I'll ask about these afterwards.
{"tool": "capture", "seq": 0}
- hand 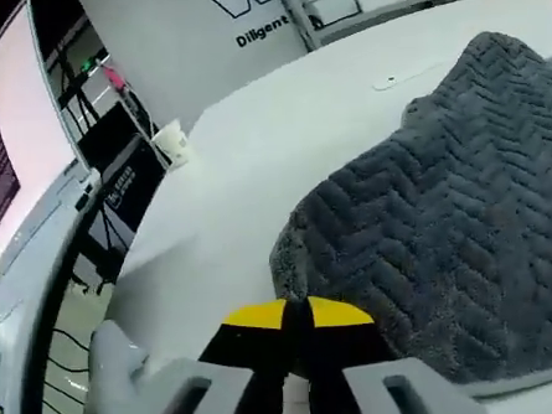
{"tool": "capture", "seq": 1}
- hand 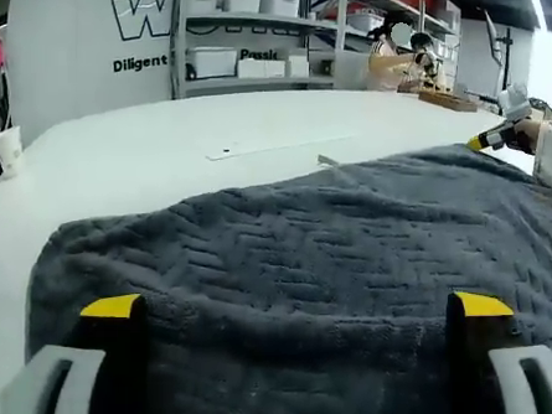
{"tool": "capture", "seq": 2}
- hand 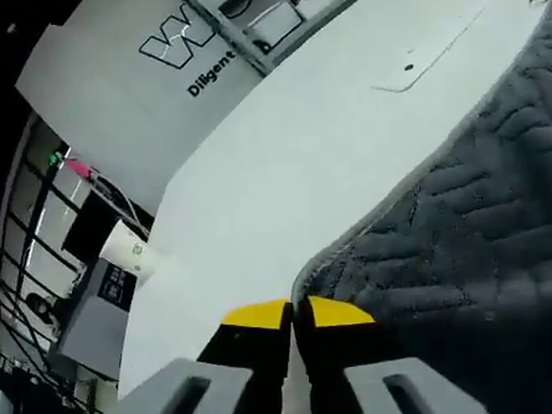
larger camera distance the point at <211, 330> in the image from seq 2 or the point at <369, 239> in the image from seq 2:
the point at <211, 330> in the image from seq 2
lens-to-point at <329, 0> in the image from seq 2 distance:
163.2cm
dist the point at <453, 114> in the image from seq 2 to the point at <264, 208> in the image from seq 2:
16.8cm
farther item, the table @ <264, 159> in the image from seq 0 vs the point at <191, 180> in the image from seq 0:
the point at <191, 180> in the image from seq 0
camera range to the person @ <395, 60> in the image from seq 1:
126.5cm
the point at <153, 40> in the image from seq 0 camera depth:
194.4cm
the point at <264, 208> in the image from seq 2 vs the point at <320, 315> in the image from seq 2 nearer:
the point at <320, 315> in the image from seq 2
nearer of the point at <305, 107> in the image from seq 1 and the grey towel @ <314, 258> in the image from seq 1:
the grey towel @ <314, 258> in the image from seq 1
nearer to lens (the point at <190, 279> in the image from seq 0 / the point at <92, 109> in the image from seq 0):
the point at <190, 279> in the image from seq 0
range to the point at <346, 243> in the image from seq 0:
14.1cm
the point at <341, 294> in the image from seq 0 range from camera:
12.3cm
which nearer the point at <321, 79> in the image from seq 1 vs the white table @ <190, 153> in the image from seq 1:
the white table @ <190, 153> in the image from seq 1
